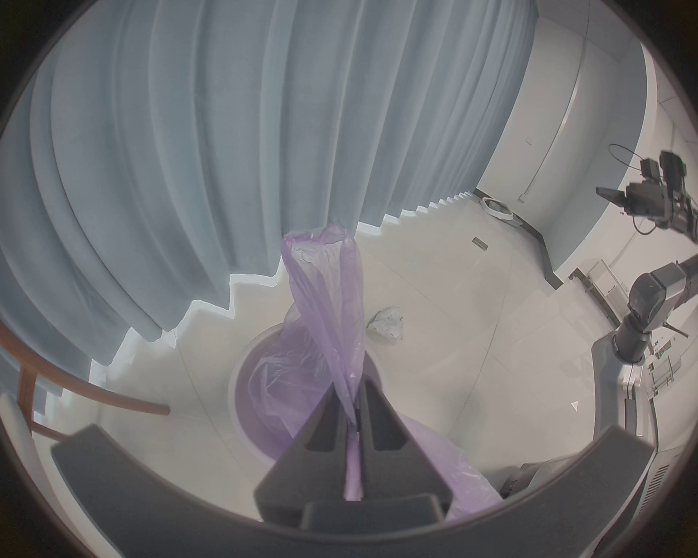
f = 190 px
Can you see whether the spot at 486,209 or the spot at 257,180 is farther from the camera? The spot at 486,209
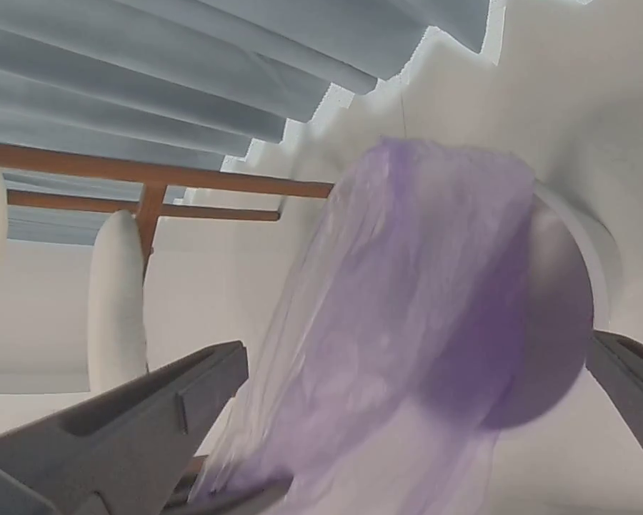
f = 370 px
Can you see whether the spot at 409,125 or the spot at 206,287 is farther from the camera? The spot at 206,287
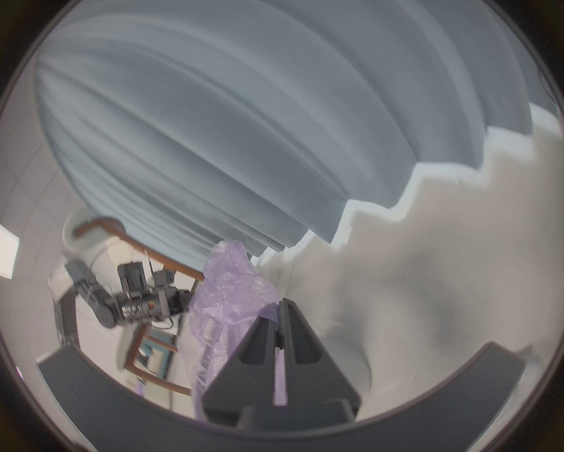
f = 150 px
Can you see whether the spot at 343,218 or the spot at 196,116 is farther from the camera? The spot at 343,218
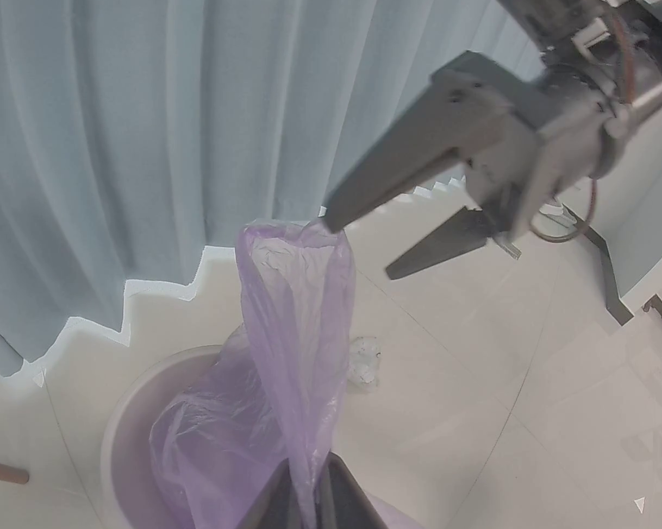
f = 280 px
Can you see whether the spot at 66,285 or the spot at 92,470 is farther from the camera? The spot at 66,285
